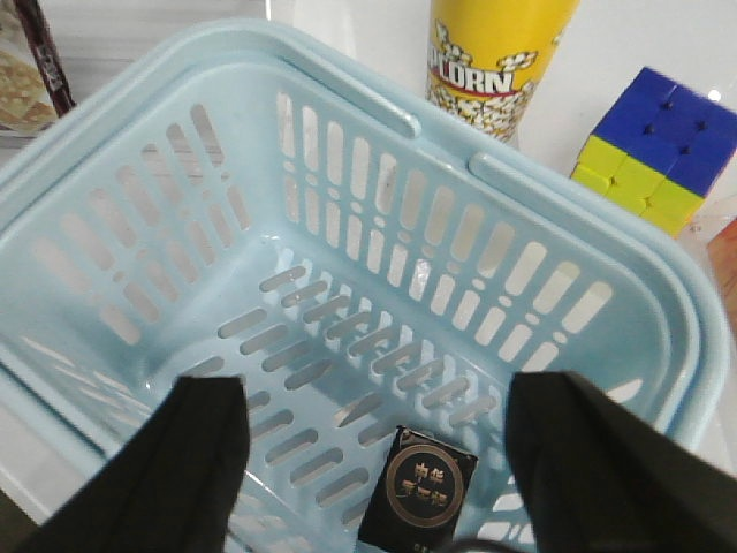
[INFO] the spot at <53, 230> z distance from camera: 11in.
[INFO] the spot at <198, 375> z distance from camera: 16in.
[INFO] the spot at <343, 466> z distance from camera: 15in.
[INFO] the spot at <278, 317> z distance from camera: 17in.
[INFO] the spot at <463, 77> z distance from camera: 17in.
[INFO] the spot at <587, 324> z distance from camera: 12in.
